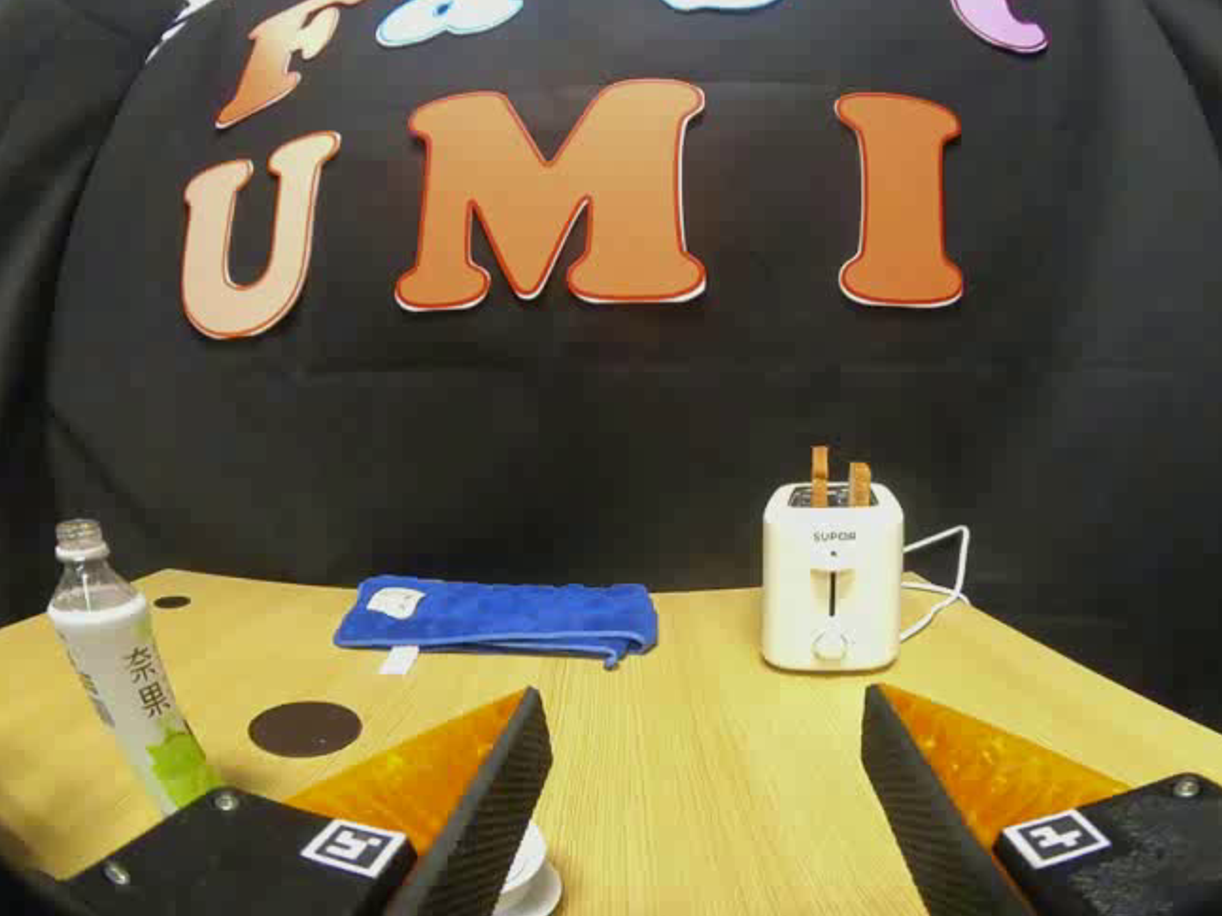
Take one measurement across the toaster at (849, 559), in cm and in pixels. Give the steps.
Actual size ≈ 12.4 cm
Edge pixels: (763, 558), (903, 561)
Apparent size = √((903 - 763)² + (561 - 558)²) = 140 px
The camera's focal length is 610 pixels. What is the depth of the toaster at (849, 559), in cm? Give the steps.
Distance from the camera = focal length × actual size / apparent size = 610 × 12.4 / 140 = 54.0 cm
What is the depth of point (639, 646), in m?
0.595
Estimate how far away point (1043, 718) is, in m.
0.372
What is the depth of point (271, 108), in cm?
63.3
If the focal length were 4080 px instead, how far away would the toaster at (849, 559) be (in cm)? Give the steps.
Distance from the camera = focal length × actual size / apparent size = 4080 × 12.4 / 140 = 361.4 cm
